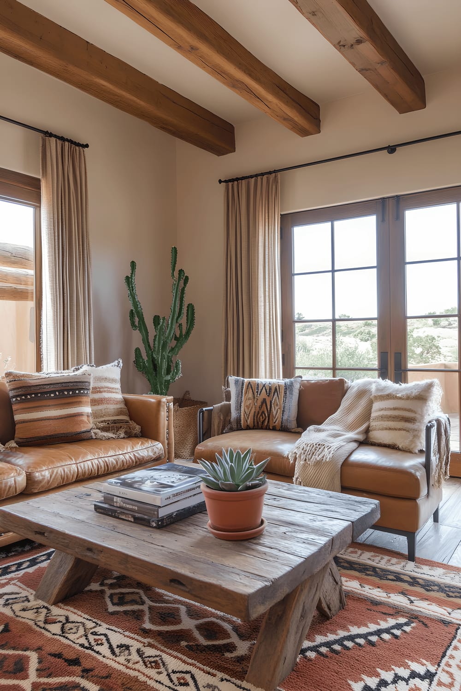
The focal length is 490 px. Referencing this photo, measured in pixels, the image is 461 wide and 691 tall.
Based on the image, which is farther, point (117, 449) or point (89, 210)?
point (89, 210)

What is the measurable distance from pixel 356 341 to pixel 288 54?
215 centimetres

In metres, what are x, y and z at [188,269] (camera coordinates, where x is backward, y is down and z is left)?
(-4.87, -0.75, 0.42)

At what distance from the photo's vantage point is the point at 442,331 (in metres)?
3.66

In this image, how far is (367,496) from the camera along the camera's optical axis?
7.53ft

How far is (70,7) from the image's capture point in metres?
2.90

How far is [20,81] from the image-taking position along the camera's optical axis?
343 centimetres

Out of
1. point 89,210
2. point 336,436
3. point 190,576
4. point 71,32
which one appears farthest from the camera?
point 89,210

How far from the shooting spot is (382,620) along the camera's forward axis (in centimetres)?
165

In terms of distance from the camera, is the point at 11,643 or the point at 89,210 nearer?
the point at 11,643

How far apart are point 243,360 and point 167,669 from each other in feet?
10.1

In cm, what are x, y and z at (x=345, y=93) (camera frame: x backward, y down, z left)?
(-390, -200, -91)

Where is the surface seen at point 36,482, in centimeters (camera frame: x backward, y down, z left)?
(-225, 62, 89)

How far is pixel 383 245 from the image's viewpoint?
152 inches

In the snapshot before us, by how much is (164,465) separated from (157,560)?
2.28ft

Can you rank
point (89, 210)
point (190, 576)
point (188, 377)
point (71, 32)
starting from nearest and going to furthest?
point (190, 576) < point (71, 32) < point (89, 210) < point (188, 377)

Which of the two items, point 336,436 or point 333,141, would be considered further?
point 333,141

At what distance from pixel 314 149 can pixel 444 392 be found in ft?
7.28

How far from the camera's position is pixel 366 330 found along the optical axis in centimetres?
395

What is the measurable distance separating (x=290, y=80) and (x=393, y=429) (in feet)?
8.98

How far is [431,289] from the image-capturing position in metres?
3.70

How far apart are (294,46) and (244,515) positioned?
10.4ft

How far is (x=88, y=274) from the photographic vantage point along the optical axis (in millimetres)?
3818
